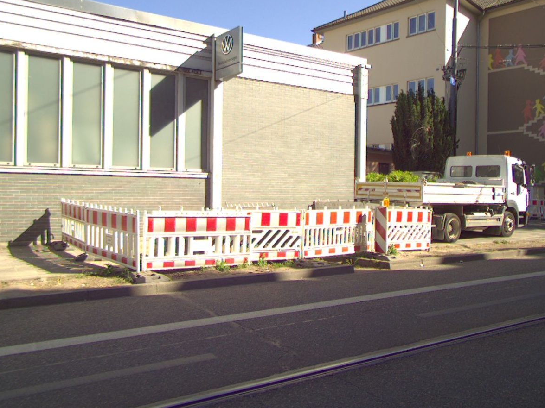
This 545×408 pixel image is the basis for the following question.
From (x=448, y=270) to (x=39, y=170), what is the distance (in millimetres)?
9230

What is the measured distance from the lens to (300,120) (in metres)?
15.0

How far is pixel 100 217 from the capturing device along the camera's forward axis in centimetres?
828

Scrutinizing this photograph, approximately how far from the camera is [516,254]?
37.9 feet

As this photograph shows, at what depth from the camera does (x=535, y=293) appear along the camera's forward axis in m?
6.97

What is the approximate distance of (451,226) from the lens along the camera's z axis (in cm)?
1409

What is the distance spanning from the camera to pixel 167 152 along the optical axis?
1243 centimetres

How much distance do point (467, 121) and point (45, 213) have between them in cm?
3065

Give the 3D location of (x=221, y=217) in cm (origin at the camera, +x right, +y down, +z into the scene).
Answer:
(-96, 23, 841)

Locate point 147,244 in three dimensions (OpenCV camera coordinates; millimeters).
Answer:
(-3385, 1051, 12057)

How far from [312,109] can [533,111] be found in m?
23.0

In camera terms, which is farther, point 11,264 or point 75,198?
point 75,198

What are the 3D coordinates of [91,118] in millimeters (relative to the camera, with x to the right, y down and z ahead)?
(-4634, -2097, 11210)

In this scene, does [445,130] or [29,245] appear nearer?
[29,245]

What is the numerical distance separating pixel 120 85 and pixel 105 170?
2.21 metres

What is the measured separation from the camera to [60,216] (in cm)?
1045

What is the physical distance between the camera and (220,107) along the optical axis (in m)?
13.3

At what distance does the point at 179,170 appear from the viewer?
41.3 feet

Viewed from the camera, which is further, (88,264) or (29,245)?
(29,245)

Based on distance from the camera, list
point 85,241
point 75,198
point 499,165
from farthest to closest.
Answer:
point 499,165 → point 75,198 → point 85,241

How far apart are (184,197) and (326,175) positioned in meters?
5.34

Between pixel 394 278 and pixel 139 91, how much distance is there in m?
7.96

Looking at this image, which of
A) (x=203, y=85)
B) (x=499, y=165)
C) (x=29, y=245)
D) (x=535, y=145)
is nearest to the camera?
(x=29, y=245)
